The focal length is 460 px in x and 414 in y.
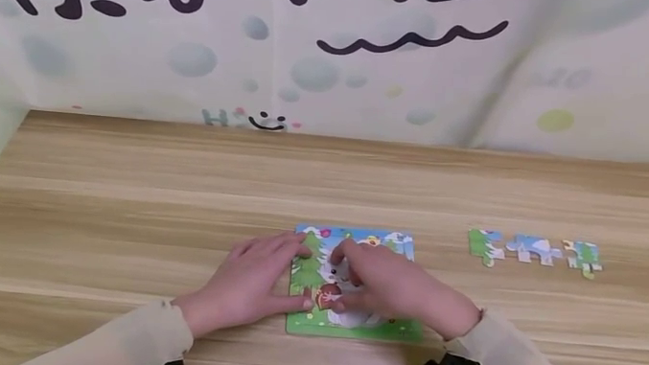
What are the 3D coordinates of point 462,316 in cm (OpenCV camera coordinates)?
(12.4, 13.4, 42.2)

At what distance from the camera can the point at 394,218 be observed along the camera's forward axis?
1.996 feet

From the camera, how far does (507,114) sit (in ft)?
2.160

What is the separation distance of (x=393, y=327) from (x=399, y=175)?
0.236 m

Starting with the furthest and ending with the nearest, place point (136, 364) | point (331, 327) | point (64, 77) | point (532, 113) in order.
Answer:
point (532, 113)
point (64, 77)
point (331, 327)
point (136, 364)

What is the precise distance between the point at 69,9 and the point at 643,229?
773 millimetres

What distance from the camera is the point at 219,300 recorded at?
44.4cm

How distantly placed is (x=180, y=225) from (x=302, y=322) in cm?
20.0

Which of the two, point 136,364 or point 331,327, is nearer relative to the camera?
point 136,364

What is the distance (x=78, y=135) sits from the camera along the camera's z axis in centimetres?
65.5

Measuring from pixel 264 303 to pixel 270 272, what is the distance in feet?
0.121

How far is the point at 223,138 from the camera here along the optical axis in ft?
2.199

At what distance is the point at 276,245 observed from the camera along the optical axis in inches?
20.73

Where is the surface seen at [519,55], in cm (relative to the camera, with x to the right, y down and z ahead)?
(22.7, -16.4, 54.5)

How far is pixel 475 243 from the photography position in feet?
1.962

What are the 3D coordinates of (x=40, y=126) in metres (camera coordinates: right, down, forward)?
(-0.424, -0.091, 0.663)

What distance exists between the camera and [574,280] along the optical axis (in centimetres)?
57.8

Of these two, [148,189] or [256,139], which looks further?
[256,139]

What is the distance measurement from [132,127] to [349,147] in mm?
330

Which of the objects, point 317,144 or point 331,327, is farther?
point 317,144

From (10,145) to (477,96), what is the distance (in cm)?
65.5

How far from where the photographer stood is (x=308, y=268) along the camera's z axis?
1.820ft

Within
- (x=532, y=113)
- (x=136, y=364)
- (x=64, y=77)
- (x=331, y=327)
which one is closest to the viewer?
(x=136, y=364)
